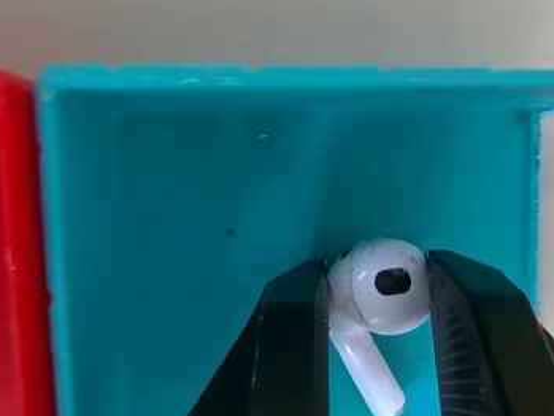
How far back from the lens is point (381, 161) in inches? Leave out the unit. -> 4.3
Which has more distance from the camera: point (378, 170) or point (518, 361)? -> point (378, 170)
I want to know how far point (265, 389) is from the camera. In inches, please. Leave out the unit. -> 2.6
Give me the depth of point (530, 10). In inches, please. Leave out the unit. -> 4.3
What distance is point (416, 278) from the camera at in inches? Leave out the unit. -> 3.8
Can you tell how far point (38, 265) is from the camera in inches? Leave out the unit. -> 3.1
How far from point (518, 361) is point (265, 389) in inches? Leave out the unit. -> 1.1
